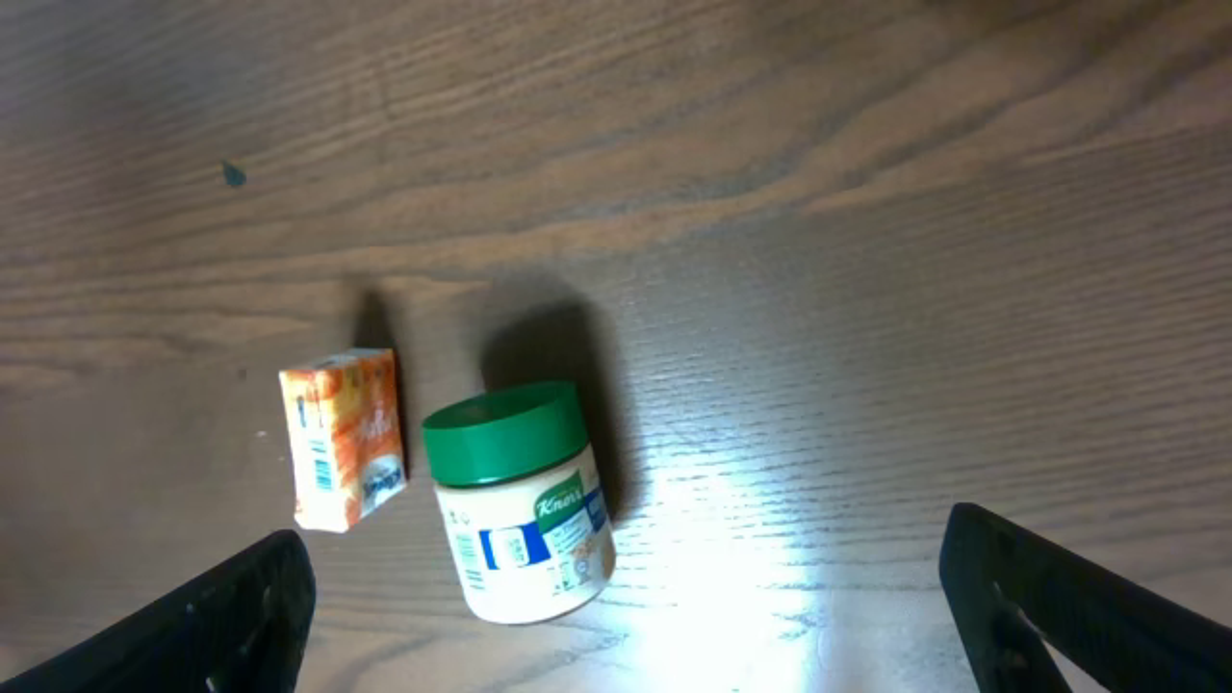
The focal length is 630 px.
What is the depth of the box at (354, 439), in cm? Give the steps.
True size ≈ 4.8 cm
Endpoints: (291, 446), (398, 435)
Size in pixels = √((398 - 291)² + (446 - 435)²) = 108 px
Depth = focal length · true size / size in pixels = 630 · 4.8 / 108 = 28.0 cm
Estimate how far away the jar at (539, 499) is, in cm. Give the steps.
True size ≈ 6.1 cm
Endpoints: (446, 524), (599, 484)
Size in pixels = √((599 - 446)² + (524 - 484)²) = 158 px
Depth = focal length · true size / size in pixels = 630 · 6.1 / 158 = 24.3 cm
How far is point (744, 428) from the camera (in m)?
0.267
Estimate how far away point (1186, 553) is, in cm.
22.9
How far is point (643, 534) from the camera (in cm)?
29.0
